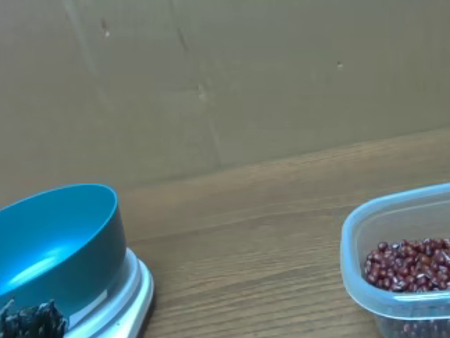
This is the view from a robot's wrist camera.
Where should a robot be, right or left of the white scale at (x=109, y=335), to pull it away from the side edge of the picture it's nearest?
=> Right.
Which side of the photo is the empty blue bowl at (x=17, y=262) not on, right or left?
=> Right.
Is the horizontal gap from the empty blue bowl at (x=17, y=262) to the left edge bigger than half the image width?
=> No.
